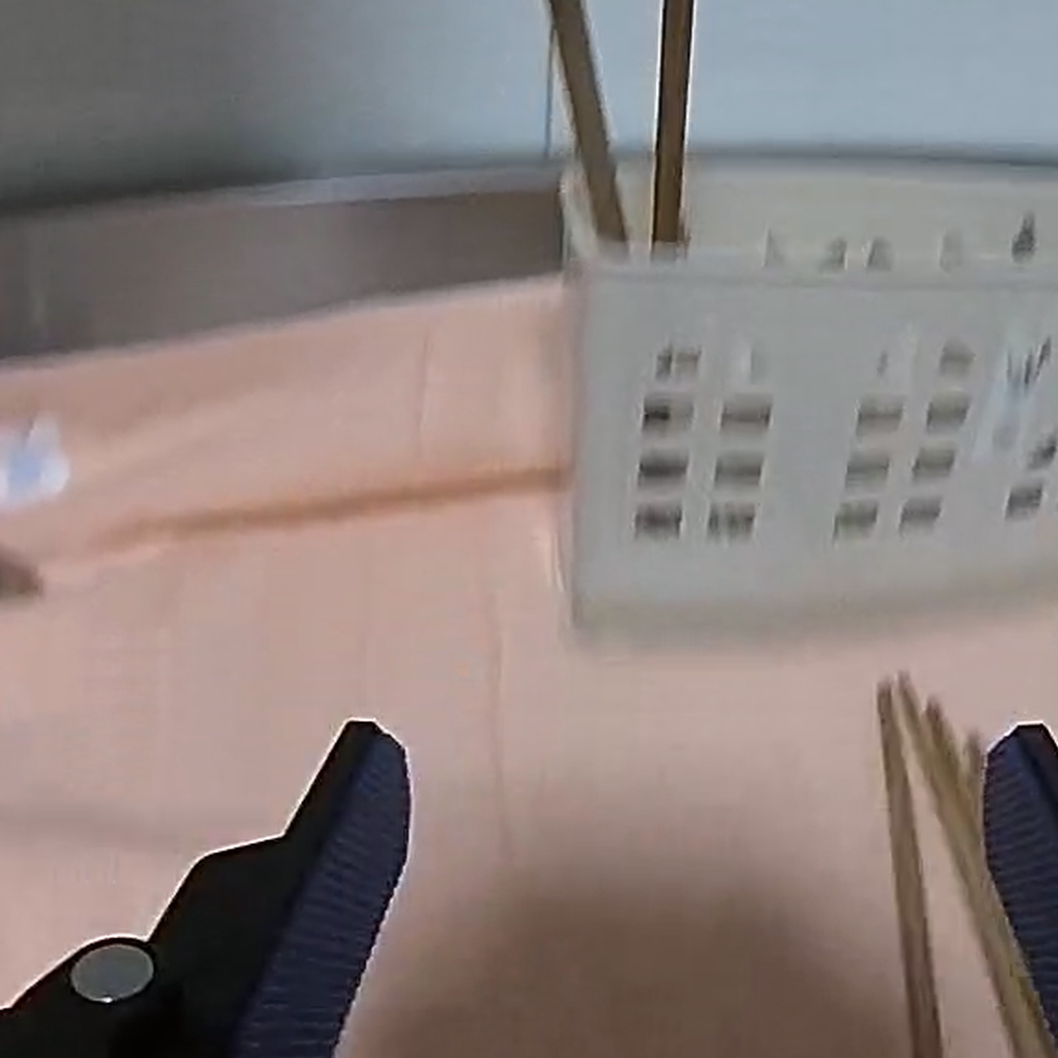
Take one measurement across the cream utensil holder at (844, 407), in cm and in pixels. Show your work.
True size: about 14.9 cm
Opposite edges: (859, 618), (865, 163)
Size in the image = sqrt((865 - 859)^2 + (618 - 163)^2) = 455 px
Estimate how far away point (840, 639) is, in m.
0.382
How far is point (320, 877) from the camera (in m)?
0.089
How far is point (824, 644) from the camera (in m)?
0.380
